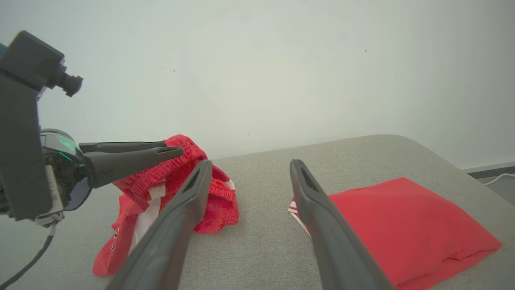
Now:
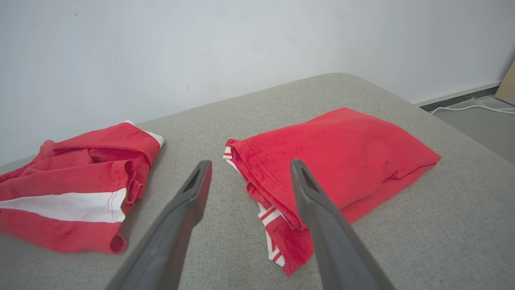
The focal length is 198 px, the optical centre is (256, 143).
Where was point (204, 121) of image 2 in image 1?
[267, 170]
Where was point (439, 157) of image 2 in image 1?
[500, 243]
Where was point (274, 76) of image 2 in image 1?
[327, 129]
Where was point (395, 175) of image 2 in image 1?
[455, 255]
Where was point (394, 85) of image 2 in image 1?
[452, 147]
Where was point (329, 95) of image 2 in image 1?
[386, 160]
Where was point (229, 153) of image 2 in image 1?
[294, 207]
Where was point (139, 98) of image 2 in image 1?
[207, 137]
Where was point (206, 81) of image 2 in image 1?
[265, 129]
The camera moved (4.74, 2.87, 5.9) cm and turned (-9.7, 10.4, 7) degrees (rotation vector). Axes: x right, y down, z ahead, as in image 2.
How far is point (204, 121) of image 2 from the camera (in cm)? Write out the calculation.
In image 1: (267, 170)
Lens distortion: small
Without the rotation = (267, 170) rotated by (9.7, -10.4, -7) degrees = (232, 137)
Shift in x = 232 - 204 = 28 px
Pixels from centre = 232 - 256 = -24 px
Depth = (focal length * move right - pixels from centre * move ahead) / shift = (198 * 4.74 - (-24) * 5.9) / 28 = (938.52 - (-141.6)) / 28 = 1080.12 / 28 = 38.6 cm
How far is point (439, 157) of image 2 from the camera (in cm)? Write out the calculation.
In image 1: (500, 243)
Lens distortion: too large to triangulate
Depth ≈ 21.3 cm
